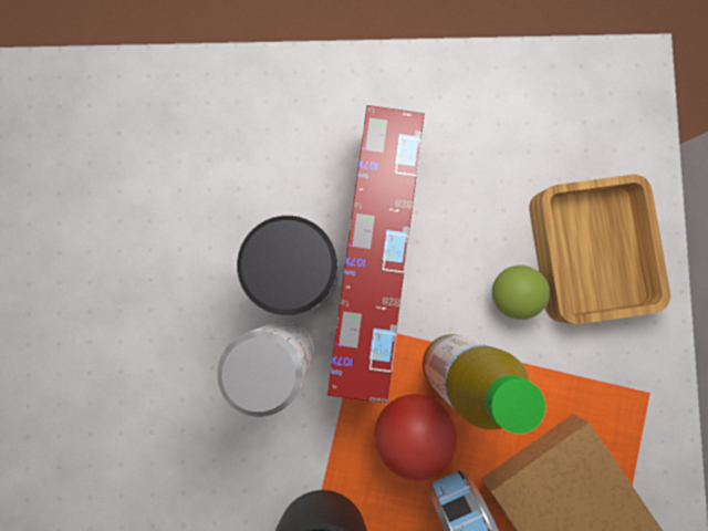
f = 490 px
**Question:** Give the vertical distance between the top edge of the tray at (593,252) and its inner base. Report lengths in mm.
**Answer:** 23mm.

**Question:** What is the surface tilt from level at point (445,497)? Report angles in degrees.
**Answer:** 67 deg.

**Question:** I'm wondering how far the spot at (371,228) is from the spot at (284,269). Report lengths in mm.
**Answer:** 81mm.

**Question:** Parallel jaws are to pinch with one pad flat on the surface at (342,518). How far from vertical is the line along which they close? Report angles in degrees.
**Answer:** 89 deg.

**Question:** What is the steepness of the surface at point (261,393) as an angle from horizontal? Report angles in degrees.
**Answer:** 0 deg.

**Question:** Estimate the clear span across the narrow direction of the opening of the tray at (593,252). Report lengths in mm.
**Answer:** 82mm.

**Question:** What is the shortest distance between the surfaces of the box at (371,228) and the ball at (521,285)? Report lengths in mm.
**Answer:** 83mm.

